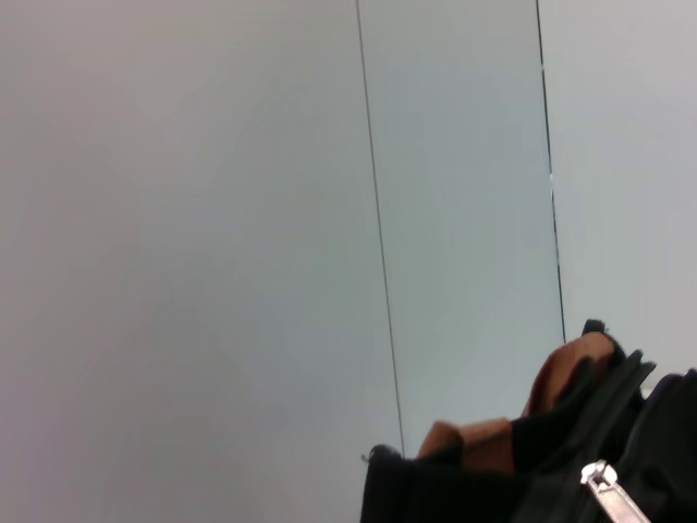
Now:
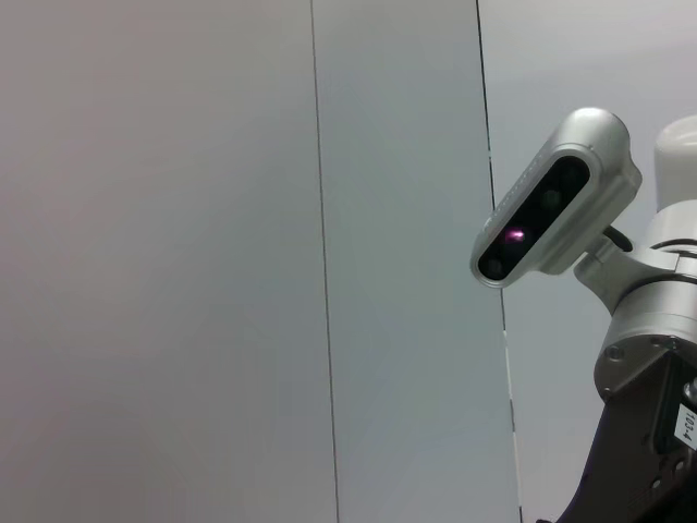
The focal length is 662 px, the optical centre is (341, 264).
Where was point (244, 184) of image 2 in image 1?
[280, 14]
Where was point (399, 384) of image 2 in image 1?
[445, 219]
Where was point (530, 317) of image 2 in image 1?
[577, 148]
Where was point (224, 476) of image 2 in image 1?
[287, 306]
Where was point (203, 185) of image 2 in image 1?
[239, 17]
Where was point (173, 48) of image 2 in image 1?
out of view
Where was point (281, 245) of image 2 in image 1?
[322, 80]
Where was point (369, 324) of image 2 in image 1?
[415, 160]
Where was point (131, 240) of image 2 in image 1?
[174, 77]
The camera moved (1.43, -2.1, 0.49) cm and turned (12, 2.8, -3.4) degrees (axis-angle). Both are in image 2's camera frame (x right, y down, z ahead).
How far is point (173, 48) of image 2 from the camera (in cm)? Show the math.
Same point in image 1: out of view, so can't triangulate
Depth ~ 51.7 cm
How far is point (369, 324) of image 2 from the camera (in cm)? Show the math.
Same point in image 1: (415, 160)
Lens distortion: small
Without the rotation = (415, 160) rotated by (-12, -2.8, 3.4) degrees = (384, 303)
Shift in y = 303 - 324 = -21 px
Pixels from centre = 303 - 264 = 39 px
Depth = (focal length * move down - pixels from centre * move ahead) / shift = (662 * (-2.1) - 39 * 0.49) / (-21) = (-1390.2 - 19.11) / (-21) = -1409.31 / (-21) = 67.1 cm
